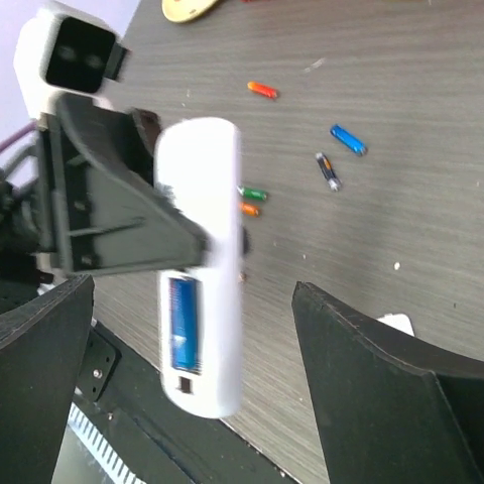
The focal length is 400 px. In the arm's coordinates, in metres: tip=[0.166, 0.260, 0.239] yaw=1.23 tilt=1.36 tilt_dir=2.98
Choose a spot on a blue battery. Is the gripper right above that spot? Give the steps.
Blue battery: at (337, 131)
Going straight down, the gripper lands at: (372, 356)
Offset right in the image ≈ 0.007 m, ignoring height (the point only appears left of the landing spot because of the viewpoint)
Offset up in the image ≈ 0.202 m
Image right, in the arm's axes = (cos(yaw), sin(yaw)) = (cos(1.23), sin(1.23)) = (0.334, 0.942)
Image up, in the arm's axes = (-sin(yaw), cos(yaw)) = (-0.942, 0.334)
Move = offset right × image right + offset up × image up = 0.007 × (0.334, 0.942) + 0.202 × (-0.942, 0.334) = (-0.188, 0.074) m
Target = tip + move = (0.166, 0.260) + (-0.188, 0.074) = (-0.022, 0.334) m
Length of the move = √((-0.188)² + 0.074²) = 0.202 m
Lined up (within 0.02 m)? 0.202 ≥ 0.02, so no
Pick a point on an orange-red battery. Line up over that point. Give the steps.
Orange-red battery: at (256, 88)
Going straight down, the gripper lands at: (372, 356)
Offset right in the image ≈ -0.071 m
Offset up in the image ≈ 0.301 m
Image right, in the arm's axes = (cos(yaw), sin(yaw)) = (cos(1.23), sin(1.23)) = (0.334, 0.942)
Image up, in the arm's axes = (-sin(yaw), cos(yaw)) = (-0.942, 0.334)
Move = offset right × image right + offset up × image up = -0.071 × (0.334, 0.942) + 0.301 × (-0.942, 0.334) = (-0.307, 0.034) m
Target = tip + move = (0.166, 0.260) + (-0.307, 0.034) = (-0.141, 0.294) m
Length of the move = √((-0.307)² + 0.034²) = 0.309 m
Lined up before moving (within 0.02 m)? 0.309 ≥ 0.02, so no
